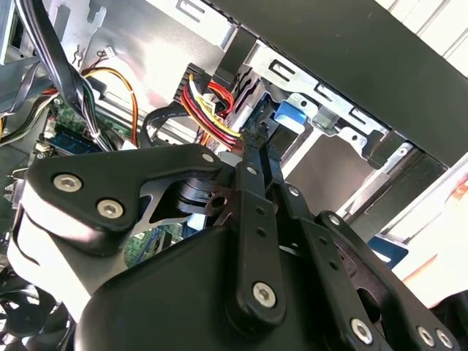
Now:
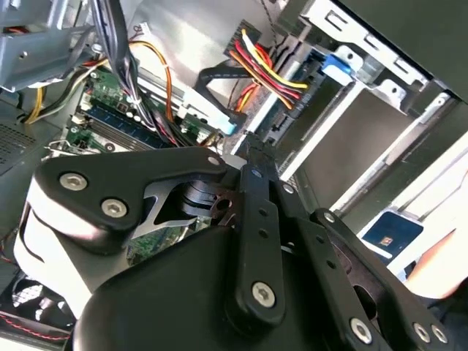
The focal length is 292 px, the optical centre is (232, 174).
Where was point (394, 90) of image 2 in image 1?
[354, 137]
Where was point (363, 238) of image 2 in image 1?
hidden
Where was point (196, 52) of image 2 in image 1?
[164, 76]
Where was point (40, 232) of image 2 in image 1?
on the gripper
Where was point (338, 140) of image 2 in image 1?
[311, 171]
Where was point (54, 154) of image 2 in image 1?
[19, 182]
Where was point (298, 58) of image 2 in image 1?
[253, 99]
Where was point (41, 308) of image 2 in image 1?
[2, 345]
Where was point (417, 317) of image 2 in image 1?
on the gripper
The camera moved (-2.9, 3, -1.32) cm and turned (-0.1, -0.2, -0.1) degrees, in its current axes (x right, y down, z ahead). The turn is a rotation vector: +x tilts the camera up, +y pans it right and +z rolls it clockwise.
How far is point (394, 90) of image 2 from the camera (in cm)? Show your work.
In image 1: (354, 137)
Lens distortion: small
Without the rotation = (354, 137) rotated by (0.1, 0.2, 0.1) degrees = (355, 137)
Parallax in y = 137 - 90 = 47 px
Pixels from centre = 137 - 174 = -37 px
Depth = (focal length * move down - pixels from centre * move ahead) / parallax = (292 * 3 - (-37) * (-1.32)) / 47 = (876 - 48.84) / 47 = 827.16 / 47 = 17.6 cm
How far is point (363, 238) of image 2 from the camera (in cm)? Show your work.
In image 1: hidden, so can't triangulate
Depth: about 42.6 cm
